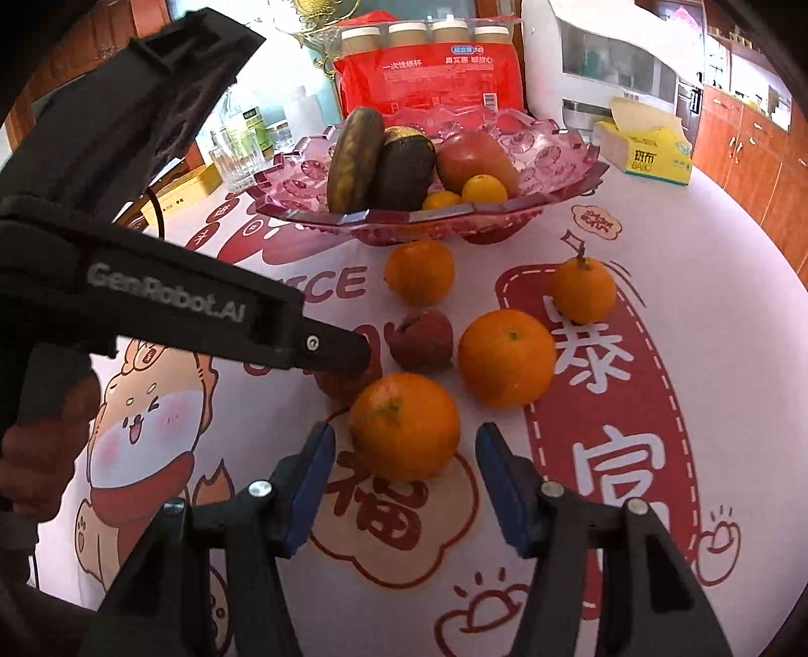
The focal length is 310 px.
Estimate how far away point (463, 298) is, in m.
0.18
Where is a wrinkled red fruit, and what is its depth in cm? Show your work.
Position in the image: (422, 339)
Endpoints: (390, 353), (453, 332)
Size in pixels = √((453 - 390)² + (353 - 332)²) = 66 px
Physical size ≈ 3.2 cm
Depth = focal length × physical size / size in pixels = 310 × 3.2 / 66 = 15.0 cm
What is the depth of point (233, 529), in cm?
5.5
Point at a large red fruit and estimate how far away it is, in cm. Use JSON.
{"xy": [475, 157], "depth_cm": 18.9}
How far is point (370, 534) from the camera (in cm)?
11.6
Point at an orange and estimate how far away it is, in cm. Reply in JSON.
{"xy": [404, 425], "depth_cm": 10.8}
